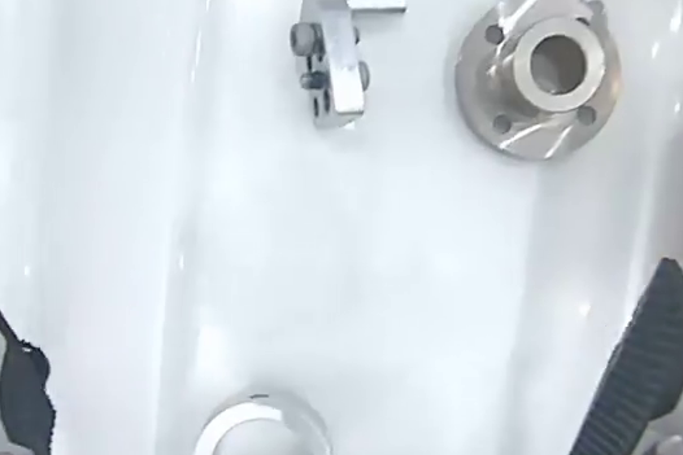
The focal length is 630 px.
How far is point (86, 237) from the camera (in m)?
0.216
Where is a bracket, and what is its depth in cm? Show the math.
Location: (335, 55)
Edges: (291, 30), (364, 59)
Apparent span = √((364 − 291)² + (59 − 30)²) = 79 px
Actual span ≈ 2.6 cm
Distance from the camera = focal length × actual span / apparent span = 630 × 2.6 / 79 = 20.7 cm
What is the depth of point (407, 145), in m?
0.220
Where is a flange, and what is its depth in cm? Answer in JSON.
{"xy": [535, 73], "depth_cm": 20.4}
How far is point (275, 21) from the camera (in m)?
0.214
